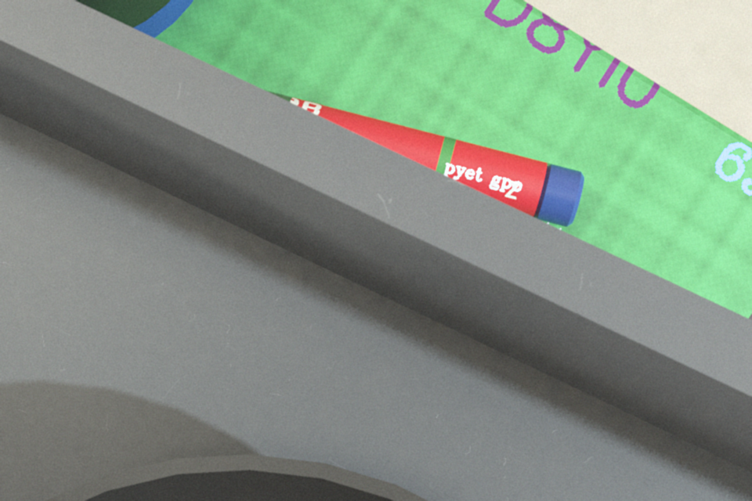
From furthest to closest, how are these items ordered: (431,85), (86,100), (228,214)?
1. (431,85)
2. (228,214)
3. (86,100)

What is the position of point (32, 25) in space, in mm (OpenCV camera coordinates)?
(-55, -36, 250)

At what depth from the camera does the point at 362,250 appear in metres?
0.295

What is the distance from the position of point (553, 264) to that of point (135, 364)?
0.144 meters

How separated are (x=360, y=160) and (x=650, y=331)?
53 millimetres

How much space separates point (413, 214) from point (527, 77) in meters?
0.134

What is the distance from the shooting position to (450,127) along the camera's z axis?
0.370m

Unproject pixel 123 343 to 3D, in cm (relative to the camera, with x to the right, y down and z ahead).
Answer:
(-5.8, 2.1, 36.1)

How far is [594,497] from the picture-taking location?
35.7 cm

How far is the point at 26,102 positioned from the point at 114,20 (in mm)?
75

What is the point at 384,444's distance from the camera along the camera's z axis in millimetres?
358

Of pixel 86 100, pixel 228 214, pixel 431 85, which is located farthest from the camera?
pixel 431 85

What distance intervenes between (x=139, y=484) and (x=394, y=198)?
0.308 ft

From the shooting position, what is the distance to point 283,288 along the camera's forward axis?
363 millimetres

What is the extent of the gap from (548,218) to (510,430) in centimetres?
5.0

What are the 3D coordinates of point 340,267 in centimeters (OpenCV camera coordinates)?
(-0.8, 0.4, 34.5)

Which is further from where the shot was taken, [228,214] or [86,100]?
[228,214]

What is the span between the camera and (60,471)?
357mm

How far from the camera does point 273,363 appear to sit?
360 millimetres

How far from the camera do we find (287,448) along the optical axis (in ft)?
1.174

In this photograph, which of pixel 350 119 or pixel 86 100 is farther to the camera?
pixel 350 119

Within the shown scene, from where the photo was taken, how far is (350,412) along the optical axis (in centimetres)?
35.9
